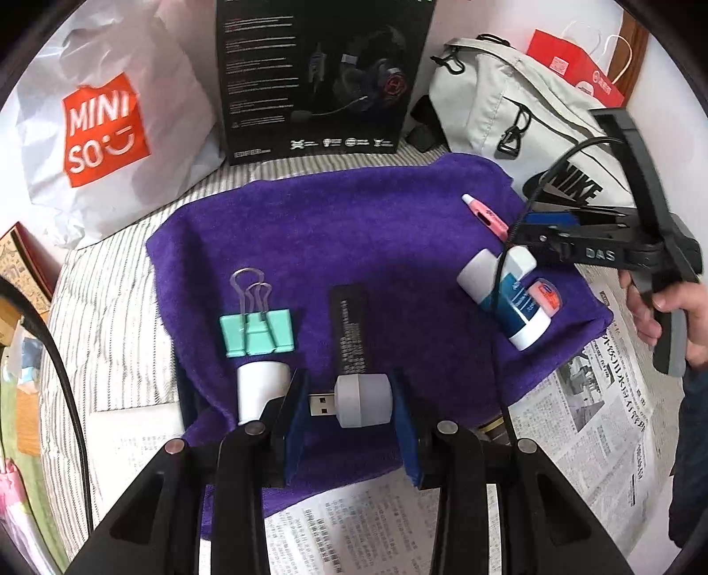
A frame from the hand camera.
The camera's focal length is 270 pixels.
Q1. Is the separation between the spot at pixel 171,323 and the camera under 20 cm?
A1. Yes.

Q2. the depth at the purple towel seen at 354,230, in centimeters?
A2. 21.9

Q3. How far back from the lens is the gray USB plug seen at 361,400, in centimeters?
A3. 10.1

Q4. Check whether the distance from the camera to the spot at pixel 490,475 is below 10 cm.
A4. Yes.

